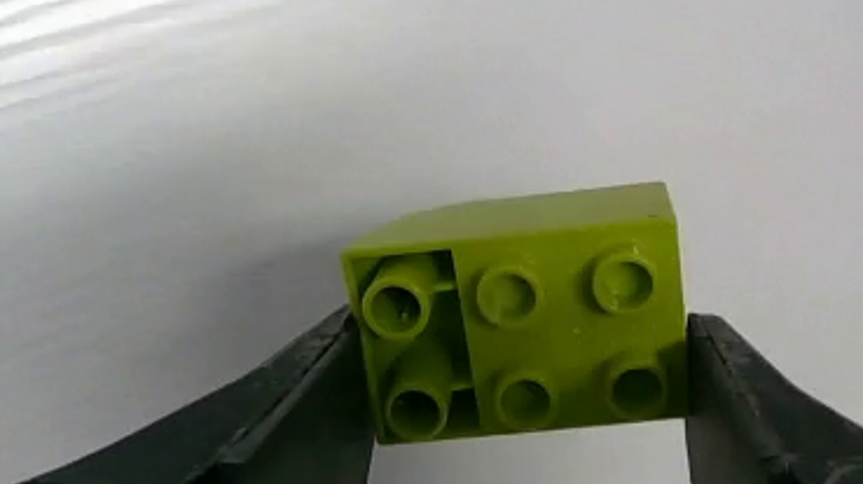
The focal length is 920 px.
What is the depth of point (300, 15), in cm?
22.0
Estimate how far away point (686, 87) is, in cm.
27.1
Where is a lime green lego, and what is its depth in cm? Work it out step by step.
Location: (518, 314)
Edges: (360, 331), (681, 297)
Size in pixels = sqrt((681 - 360)^2 + (331 - 297)^2) = 323 px
True size: about 4.6 cm
Depth = focal length * true size / size in pixels = 920 * 4.6 / 323 = 13.1 cm
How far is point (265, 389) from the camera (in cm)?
10.6
